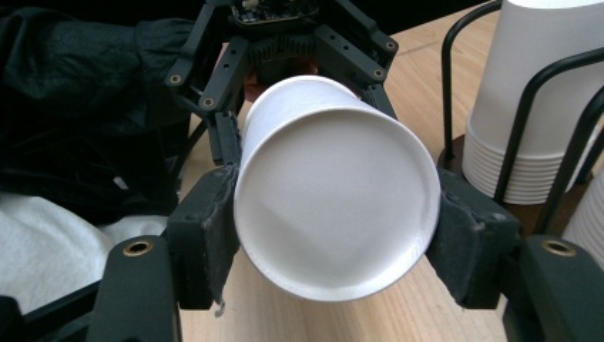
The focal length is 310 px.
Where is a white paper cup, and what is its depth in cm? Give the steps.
Pixel: (338, 188)
Endpoints: (272, 280), (381, 113)
Size in pixels = √((381 − 272)² + (280 − 113)²) = 199 px
Actual size ≈ 5.1 cm
Depth = focal length × actual size / size in pixels = 310 × 5.1 / 199 = 7.9 cm
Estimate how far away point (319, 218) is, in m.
0.082
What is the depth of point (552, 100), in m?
0.174
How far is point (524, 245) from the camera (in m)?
0.065
